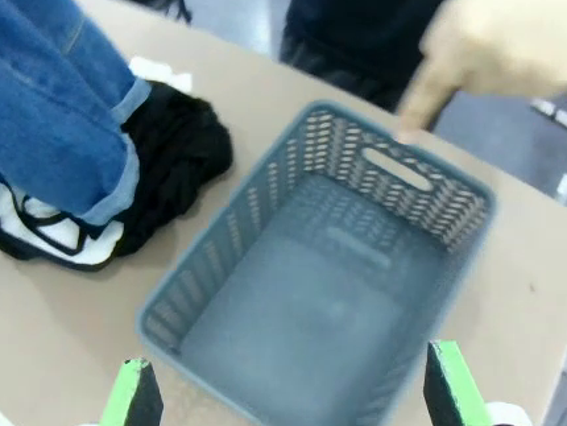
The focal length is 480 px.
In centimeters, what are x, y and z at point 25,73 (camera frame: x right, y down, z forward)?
(-17.8, -9.8, 29.0)

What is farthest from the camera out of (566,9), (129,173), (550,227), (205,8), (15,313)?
(205,8)

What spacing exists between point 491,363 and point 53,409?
0.494 m

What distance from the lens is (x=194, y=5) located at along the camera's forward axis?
2.035 m

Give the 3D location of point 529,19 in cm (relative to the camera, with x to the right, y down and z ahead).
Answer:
(13.7, -11.2, 23.2)

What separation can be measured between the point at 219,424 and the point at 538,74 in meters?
0.427

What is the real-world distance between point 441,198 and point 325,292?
163mm

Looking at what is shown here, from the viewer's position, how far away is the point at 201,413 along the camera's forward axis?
0.465 meters

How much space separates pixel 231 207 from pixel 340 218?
6.64 inches

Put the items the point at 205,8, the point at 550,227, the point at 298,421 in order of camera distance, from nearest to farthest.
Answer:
the point at 298,421
the point at 550,227
the point at 205,8

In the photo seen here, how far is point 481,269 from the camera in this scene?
0.542 metres

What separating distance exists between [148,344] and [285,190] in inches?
10.02

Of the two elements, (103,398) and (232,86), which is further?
(232,86)

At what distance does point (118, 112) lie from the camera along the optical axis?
1.419 ft

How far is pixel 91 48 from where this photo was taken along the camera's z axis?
384 millimetres

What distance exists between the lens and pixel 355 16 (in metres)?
0.712

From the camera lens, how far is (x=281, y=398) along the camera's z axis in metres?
0.468

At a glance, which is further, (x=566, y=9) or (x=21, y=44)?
(x=21, y=44)

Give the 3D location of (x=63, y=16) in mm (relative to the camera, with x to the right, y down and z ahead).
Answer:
(-180, -161, 342)

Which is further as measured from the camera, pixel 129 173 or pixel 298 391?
pixel 298 391

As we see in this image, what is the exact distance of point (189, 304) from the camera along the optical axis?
1.527ft

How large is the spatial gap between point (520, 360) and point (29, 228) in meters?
0.583

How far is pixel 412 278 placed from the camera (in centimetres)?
53.1
